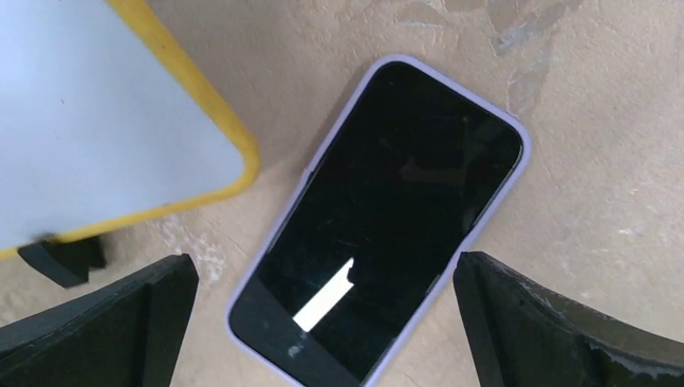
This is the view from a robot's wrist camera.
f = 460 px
Q: Please report the distance between the lens and the black-screened phone at x=383, y=227. Tell me briefly.
A: The camera sees the black-screened phone at x=383, y=227 at a depth of 7.6 inches.
Q: Quick one: depth of the point at x=499, y=86? Tell me briefly.
A: Looking through the camera, the point at x=499, y=86 is about 7.4 inches away.
Q: Please report the distance between the lens and the point at x=269, y=157. Tell me briefly.
A: The point at x=269, y=157 lies at roughly 8.3 inches from the camera.
Q: distance from camera to the lavender phone case at x=523, y=147? Tell me briefly.
A: The range from the camera to the lavender phone case at x=523, y=147 is 7.0 inches.
Q: Is the point at x=191, y=253 out past 3.6 inches from the camera?
A: Yep.
